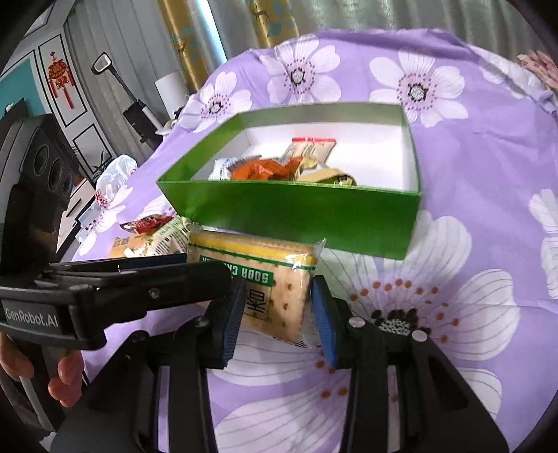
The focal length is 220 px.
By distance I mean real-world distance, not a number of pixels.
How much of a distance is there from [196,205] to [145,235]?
0.281ft

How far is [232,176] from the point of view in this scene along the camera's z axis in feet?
0.704

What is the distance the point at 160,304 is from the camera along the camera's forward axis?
7.4 centimetres

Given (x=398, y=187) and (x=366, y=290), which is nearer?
(x=366, y=290)

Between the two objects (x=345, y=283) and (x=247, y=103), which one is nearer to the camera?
(x=345, y=283)

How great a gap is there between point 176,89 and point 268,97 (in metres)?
0.764

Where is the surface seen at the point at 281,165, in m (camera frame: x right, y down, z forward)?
(0.002, -0.066, 0.221)

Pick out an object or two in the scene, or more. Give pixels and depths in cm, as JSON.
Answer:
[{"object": "box", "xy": [296, 216], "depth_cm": 16.9}, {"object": "cracker pack", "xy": [265, 268], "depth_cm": 11.8}]

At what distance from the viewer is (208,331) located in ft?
0.238

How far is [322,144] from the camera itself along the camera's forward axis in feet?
0.966

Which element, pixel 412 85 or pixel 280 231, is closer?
pixel 280 231

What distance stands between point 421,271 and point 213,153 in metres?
0.307

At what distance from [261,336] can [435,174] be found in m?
0.259

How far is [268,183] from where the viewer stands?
0.503 feet

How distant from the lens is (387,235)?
0.469ft

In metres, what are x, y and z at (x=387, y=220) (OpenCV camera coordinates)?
(0.073, -0.005, 0.133)

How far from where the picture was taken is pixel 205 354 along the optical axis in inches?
2.43

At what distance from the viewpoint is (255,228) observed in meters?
0.209
